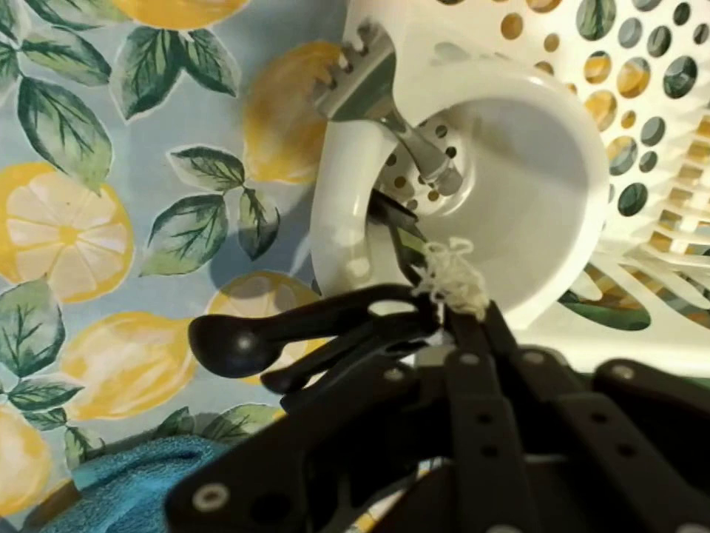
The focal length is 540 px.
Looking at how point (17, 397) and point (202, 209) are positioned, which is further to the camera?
point (17, 397)

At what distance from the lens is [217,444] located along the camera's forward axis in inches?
13.32

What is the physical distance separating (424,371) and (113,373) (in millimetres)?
253

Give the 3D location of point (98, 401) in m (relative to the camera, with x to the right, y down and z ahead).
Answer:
(-0.153, 0.081, 0.330)

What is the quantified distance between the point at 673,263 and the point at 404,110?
268 millimetres

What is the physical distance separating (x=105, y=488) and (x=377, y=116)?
0.903 ft

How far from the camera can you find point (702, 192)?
33.3cm

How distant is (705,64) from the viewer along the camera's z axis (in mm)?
314

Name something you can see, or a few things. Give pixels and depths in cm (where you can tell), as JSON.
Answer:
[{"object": "black spoons", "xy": [239, 343]}, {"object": "metal fork", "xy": [373, 85], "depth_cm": 16.2}]

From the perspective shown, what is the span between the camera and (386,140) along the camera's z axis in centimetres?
18.7

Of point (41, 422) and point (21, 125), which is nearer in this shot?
point (21, 125)

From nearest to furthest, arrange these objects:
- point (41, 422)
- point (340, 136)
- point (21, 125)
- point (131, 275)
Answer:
1. point (340, 136)
2. point (21, 125)
3. point (131, 275)
4. point (41, 422)

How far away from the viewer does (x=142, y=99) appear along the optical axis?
0.880 ft

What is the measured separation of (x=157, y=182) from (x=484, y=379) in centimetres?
22.3

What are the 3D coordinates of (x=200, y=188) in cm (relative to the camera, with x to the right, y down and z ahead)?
(-8.2, -4.1, 29.0)

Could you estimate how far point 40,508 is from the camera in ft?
1.151

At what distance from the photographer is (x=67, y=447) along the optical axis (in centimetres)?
33.8

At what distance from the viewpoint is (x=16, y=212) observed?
277 millimetres
